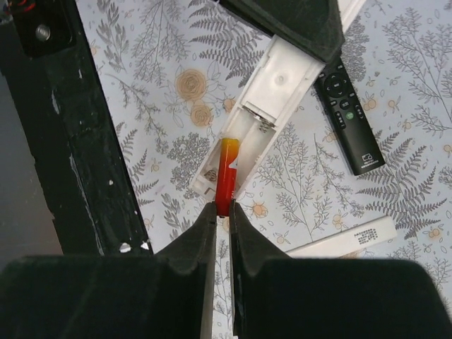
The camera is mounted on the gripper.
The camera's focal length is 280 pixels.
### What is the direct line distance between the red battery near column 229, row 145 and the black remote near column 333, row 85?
roughly 23.8cm

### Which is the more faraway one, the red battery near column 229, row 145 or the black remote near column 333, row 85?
The black remote is more distant.

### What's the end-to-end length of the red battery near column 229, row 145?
Estimated 4.1cm.

